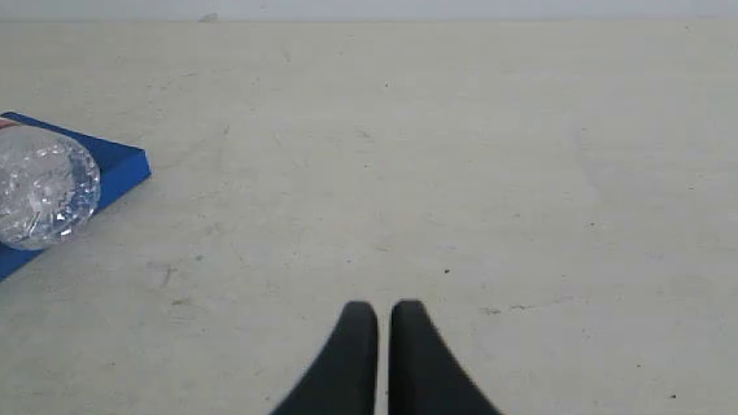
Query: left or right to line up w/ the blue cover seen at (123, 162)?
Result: left
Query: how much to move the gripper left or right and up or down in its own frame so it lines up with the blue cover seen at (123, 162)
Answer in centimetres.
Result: 17.3 cm to the left, 6.8 cm down
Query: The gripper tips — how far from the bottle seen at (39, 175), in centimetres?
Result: 29.0 cm
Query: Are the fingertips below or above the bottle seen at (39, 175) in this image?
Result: below
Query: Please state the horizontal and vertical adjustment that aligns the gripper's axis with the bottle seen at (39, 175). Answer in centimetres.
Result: 18.4 cm to the left, 4.8 cm down
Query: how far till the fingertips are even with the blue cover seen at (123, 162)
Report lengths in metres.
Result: 0.298 m
